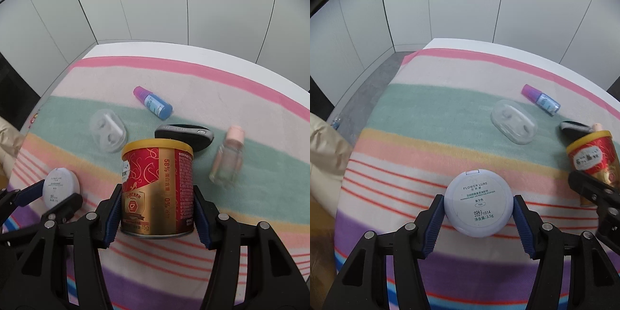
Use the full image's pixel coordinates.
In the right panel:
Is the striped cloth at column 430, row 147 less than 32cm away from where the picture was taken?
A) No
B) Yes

B) Yes

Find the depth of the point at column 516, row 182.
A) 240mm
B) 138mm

B) 138mm

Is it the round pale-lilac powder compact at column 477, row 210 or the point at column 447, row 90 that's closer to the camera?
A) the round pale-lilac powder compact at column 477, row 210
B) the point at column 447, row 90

A) the round pale-lilac powder compact at column 477, row 210

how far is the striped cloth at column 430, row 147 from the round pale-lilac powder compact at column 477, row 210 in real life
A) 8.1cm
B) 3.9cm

A) 8.1cm

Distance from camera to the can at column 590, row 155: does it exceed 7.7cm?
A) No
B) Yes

B) Yes

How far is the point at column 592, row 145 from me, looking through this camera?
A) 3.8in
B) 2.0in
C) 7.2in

A) 3.8in

